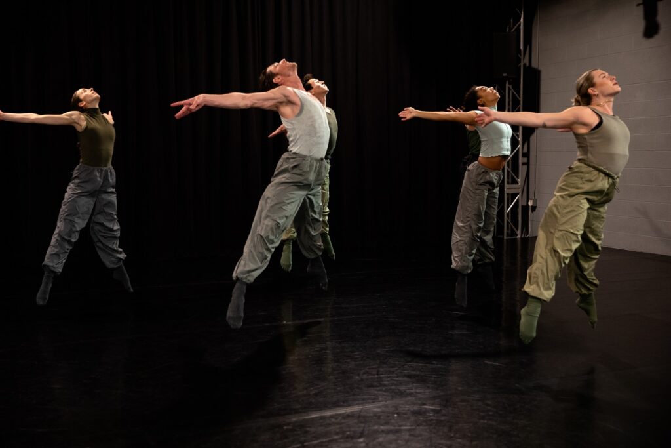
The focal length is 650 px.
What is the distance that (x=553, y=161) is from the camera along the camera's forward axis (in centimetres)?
739

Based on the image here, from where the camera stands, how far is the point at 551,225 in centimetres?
324

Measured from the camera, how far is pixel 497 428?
7.63ft

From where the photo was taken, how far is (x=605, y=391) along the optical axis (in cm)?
266

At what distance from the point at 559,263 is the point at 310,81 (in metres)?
2.77

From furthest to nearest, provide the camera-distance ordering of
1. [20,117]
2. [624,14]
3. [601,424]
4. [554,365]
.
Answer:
1. [624,14]
2. [20,117]
3. [554,365]
4. [601,424]

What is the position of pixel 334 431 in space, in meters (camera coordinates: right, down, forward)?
(0.00, 0.74, 2.30)

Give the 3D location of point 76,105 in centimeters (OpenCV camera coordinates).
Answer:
(-175, -80, 437)

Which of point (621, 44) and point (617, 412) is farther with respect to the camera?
point (621, 44)

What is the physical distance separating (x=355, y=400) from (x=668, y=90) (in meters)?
5.00

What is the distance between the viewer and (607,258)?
5.98 metres

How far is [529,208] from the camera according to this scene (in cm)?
775

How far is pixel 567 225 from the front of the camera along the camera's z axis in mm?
3178

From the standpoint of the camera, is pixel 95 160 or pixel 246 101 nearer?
pixel 246 101

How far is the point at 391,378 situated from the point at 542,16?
19.6 ft

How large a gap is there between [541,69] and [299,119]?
479 cm

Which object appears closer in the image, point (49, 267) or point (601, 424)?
point (601, 424)

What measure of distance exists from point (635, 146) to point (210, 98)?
4834 millimetres

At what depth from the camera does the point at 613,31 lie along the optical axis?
258 inches

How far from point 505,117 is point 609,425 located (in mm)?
1453

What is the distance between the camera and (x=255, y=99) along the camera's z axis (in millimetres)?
3396

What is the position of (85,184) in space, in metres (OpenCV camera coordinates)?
(-1.67, -0.26, 4.32)

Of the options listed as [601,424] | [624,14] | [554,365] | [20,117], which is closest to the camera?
[601,424]
